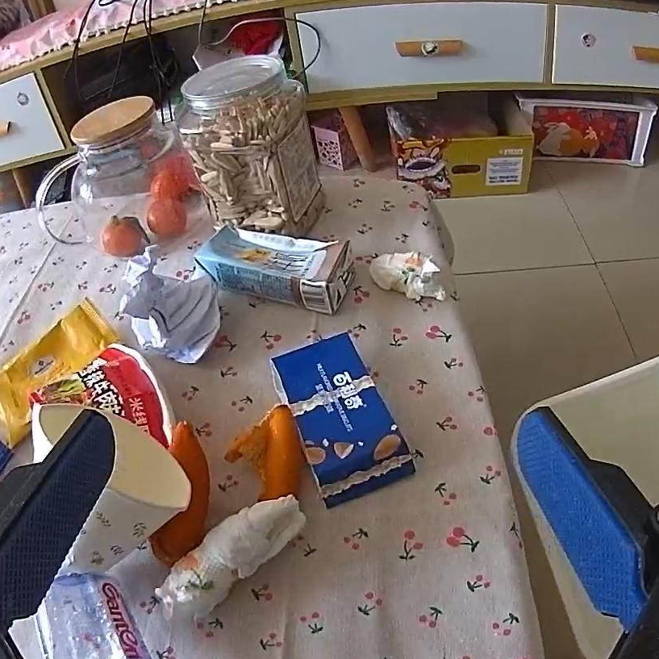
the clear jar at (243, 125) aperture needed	0.102 m
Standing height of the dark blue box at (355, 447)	0.024 m
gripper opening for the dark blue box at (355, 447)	0.053 m
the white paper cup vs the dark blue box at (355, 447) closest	the white paper cup
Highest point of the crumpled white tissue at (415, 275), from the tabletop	0.034 m
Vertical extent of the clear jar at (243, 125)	0.153 m
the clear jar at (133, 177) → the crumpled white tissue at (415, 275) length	0.261 m
